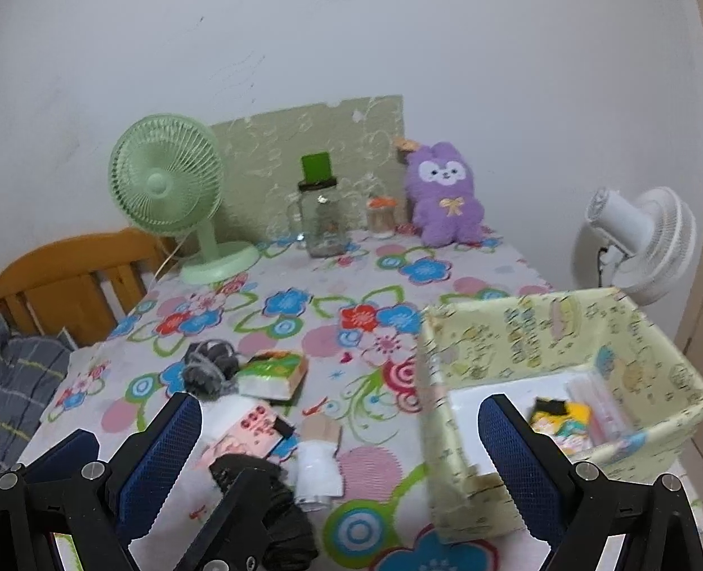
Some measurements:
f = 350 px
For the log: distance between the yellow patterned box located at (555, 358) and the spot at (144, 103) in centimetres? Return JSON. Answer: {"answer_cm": 87.6}
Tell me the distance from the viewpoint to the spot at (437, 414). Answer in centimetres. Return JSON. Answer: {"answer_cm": 17.9}
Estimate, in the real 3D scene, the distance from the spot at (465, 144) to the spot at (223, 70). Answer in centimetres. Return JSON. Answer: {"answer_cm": 53.7}
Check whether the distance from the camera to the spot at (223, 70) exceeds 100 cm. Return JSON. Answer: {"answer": false}
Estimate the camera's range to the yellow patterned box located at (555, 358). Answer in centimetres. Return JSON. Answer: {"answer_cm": 27.6}
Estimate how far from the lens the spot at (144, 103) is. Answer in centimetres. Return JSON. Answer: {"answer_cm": 60.4}
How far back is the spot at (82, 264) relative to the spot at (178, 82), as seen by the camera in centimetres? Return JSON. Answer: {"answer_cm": 14.8}
